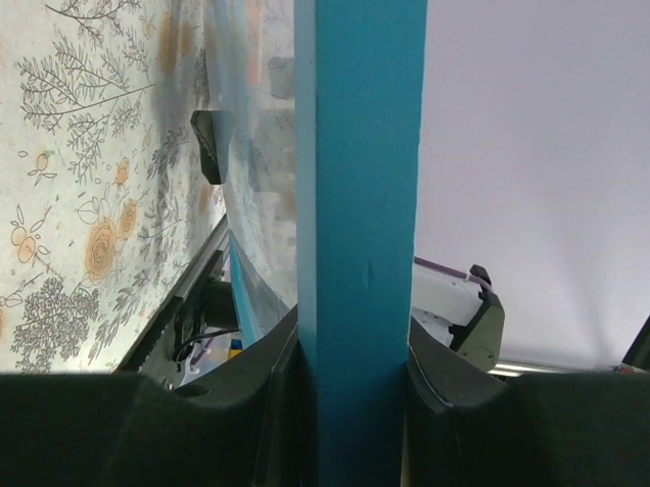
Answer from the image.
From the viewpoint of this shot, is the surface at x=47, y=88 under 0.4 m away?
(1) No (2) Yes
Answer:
(2) Yes
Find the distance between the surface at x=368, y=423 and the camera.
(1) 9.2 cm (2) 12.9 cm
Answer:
(1) 9.2 cm
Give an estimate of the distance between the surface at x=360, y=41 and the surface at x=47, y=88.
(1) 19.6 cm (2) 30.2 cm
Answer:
(1) 19.6 cm
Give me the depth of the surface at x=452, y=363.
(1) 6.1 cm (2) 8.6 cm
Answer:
(2) 8.6 cm
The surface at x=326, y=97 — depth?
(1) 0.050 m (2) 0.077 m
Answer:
(2) 0.077 m
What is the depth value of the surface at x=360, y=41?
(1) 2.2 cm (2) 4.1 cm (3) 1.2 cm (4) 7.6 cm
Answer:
(4) 7.6 cm
